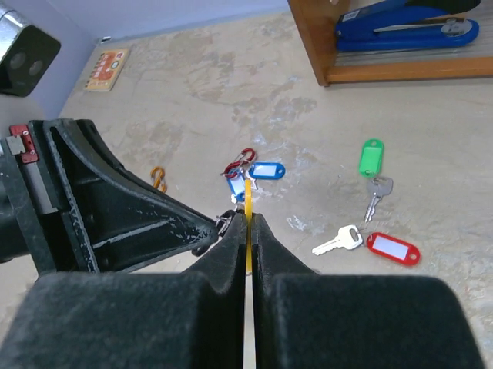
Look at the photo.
If a zoomed-in crop is centered on the red-tagged key seen at [390, 247] and I want it on the orange clip instead, which way do I slide the crop, left or right?

left

If a caption for this image read 'the green-tagged key seen at [372, 153] is on the right, the orange clip is on the left', would the caption contain an error?

no

If pixels are streamed from the bottom row upward, does the red-tagged key seen at [390, 247] arrive after the green-tagged key seen at [372, 153]?

no

Turn the image upside down: which of the red-tagged key seen at [390, 247] or the green-tagged key seen at [372, 153] would now appear higher?

the red-tagged key

If a fog effect that thickens with distance were added to this image, which of the red-tagged key seen at [390, 247] or the orange clip would stay more clearly visible?

the red-tagged key

If the red-tagged key seen at [390, 247] and the orange clip were slid sideways until both sat on one line of sight from the camera, which would be hidden behind the other, the orange clip or the red-tagged key seen at [390, 247]?

the orange clip

